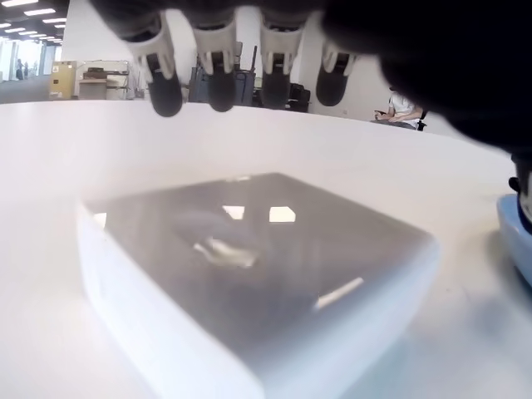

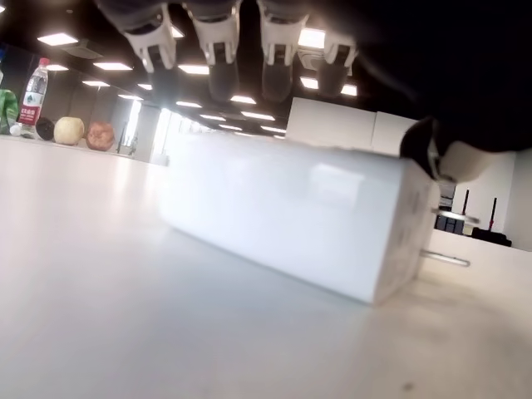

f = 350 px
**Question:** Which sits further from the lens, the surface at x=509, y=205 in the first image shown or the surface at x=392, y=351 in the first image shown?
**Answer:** The surface at x=509, y=205 in the first image shown.

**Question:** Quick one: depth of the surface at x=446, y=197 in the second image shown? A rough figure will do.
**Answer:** Approximately 4.66 m.

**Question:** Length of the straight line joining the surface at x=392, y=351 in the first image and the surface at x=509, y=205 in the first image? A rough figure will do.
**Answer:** Approximately 0.11 m.

